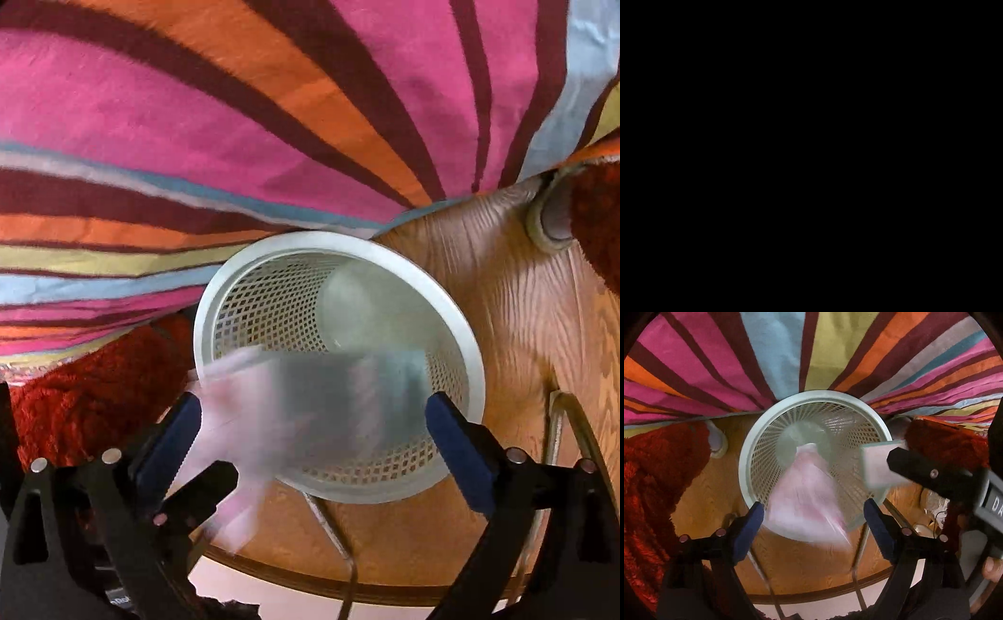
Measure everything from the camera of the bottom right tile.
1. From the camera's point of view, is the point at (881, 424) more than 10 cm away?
yes
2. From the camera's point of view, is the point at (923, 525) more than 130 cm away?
no
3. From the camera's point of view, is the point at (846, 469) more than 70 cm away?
no
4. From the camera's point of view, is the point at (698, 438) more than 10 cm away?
yes
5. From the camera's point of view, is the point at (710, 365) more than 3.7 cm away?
yes
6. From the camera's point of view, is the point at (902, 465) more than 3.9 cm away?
yes
